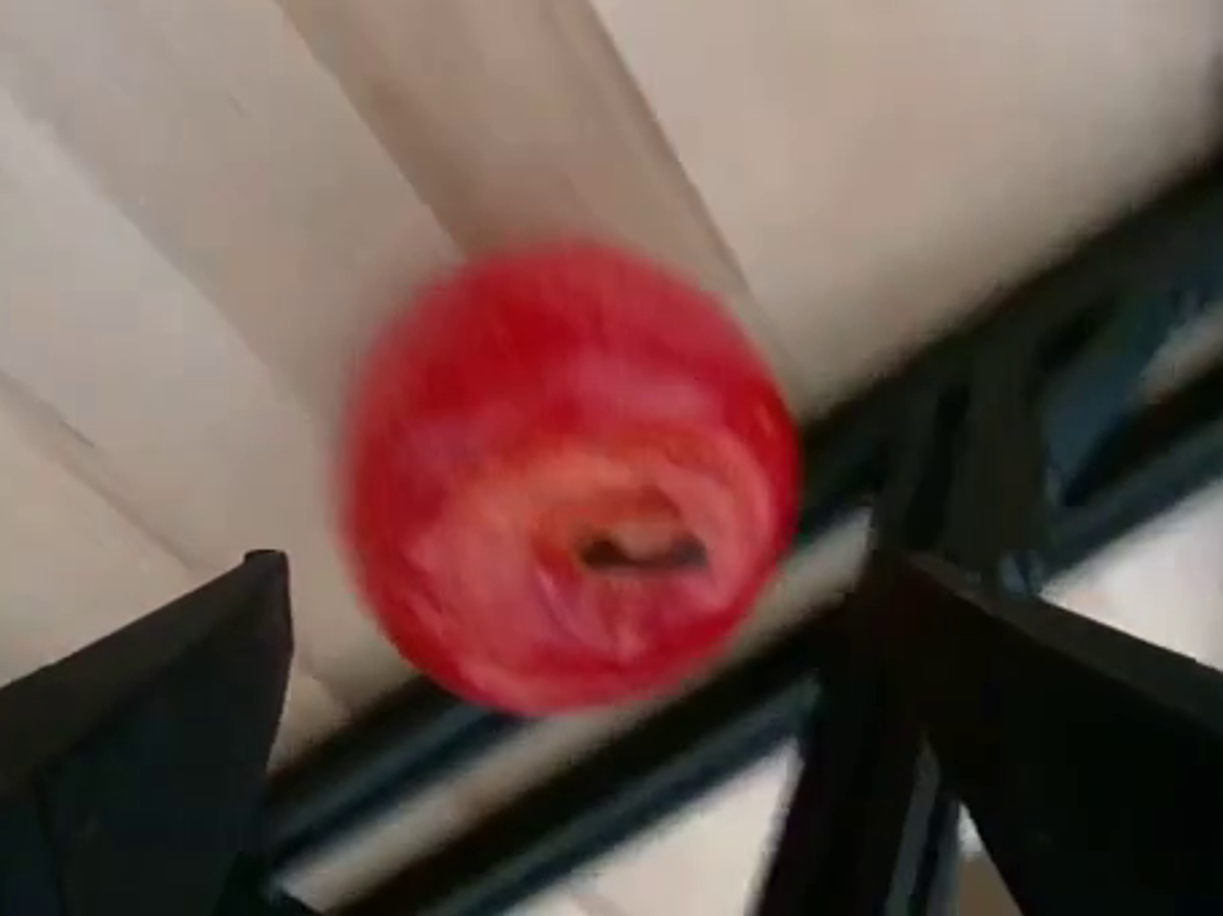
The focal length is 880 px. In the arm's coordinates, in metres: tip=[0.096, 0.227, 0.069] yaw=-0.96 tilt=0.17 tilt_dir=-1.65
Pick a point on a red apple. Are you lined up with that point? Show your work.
Red apple: at (569, 475)
Spot straight below the gripper: (570, 480)
Error right in the image: about 0.001 m
Error up in the image: about 0.001 m
Image right, in the arm's axes = (cos(yaw), sin(yaw)) = (cos(-0.96), sin(-0.96)) = (0.574, -0.819)
Image up, in the arm's axes = (-sin(yaw), cos(yaw)) = (0.819, 0.574)
Move = error right * image right + error up * image up = 0.001 * (0.574, -0.819) + 0.001 * (0.819, 0.574) = (0.001, 0.000) m
New position = tip + move = (0.096, 0.227) + (0.001, 0.000) = (0.097, 0.227) m
Length of the move = sqrt(0.001^2 + 0.000^2) = 0.001 m
Lined up (within 0.02 m)? 0.001 < 0.02, so yes
